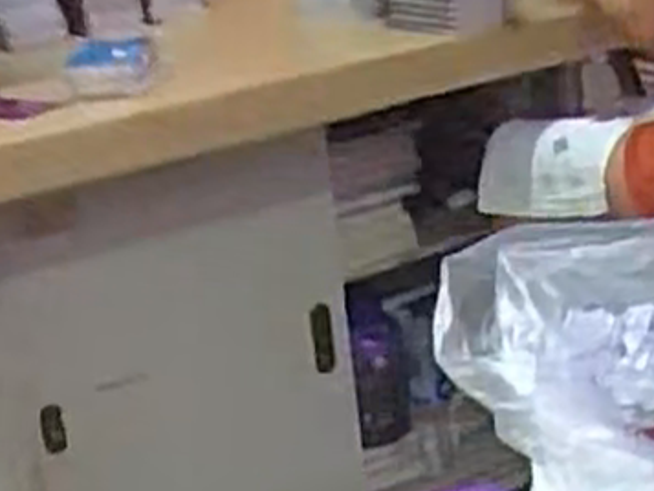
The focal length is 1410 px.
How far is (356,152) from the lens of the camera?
1.971 m

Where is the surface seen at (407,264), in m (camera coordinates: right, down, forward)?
(0.114, 0.027, 1.972)

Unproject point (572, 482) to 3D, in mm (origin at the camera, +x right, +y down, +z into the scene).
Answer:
(113, 109, 644)

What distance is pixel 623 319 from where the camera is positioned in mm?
712

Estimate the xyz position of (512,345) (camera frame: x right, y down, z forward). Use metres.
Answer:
(0.090, 0.048, 0.680)

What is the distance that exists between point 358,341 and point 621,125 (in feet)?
1.899

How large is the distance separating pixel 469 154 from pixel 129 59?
1.905ft

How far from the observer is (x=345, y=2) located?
1.880 m

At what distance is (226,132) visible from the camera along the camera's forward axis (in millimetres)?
1695

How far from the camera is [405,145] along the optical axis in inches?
76.56

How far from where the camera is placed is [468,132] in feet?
6.366

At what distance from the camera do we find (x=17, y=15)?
6.160 feet

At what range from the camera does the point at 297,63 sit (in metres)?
1.677

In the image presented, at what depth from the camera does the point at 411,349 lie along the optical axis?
2.055m

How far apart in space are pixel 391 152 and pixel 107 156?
2.014ft
